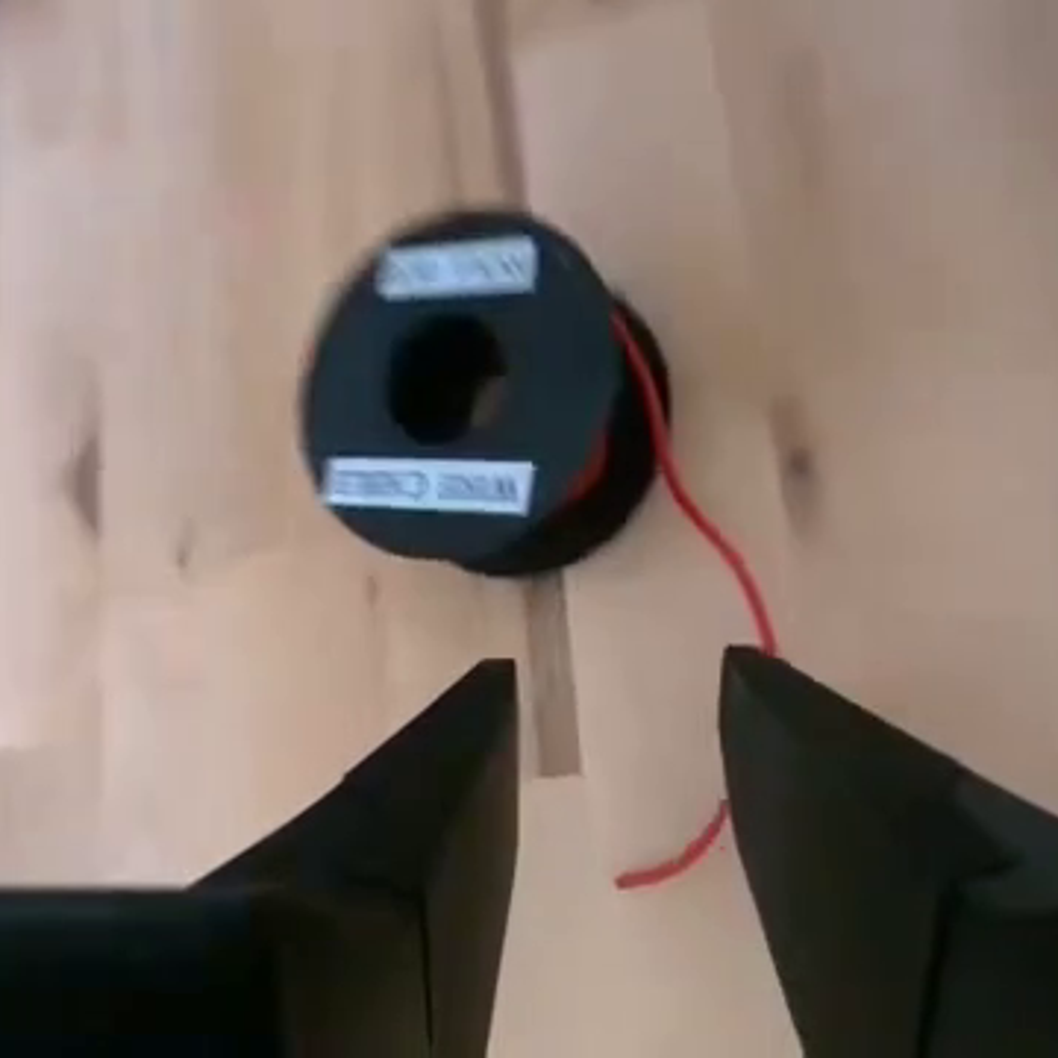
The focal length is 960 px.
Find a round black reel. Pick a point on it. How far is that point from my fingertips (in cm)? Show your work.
Where the fingertips would meet: at (628, 704), depth ≈ 11.0 cm
Round black reel: at (477, 424), depth ≈ 18.0 cm
Ahead = object depth - fingertip depth = 18.0 - 11.0 = 7.0 cm
Right of the fingertips ≈ -2.2 cm
Down from the fingertips ≈ -4.0 cm
Total distance = √(ahead² + right² + down²) = √(7.0² + (-2.2)² + (-4.0)²) = 8.4 cm
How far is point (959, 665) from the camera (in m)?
0.166
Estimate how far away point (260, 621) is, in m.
0.229
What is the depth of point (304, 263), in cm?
23.9
